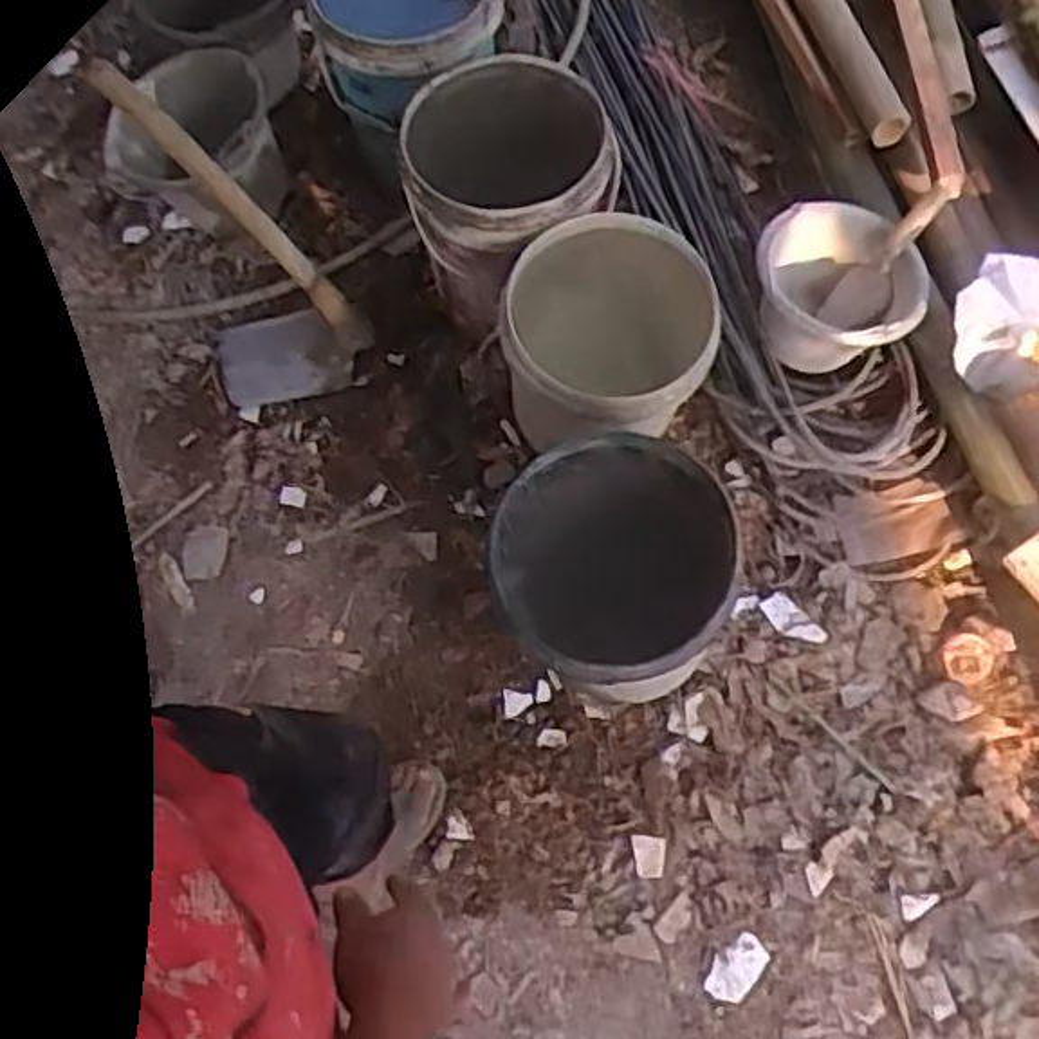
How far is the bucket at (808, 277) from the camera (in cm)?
159.7
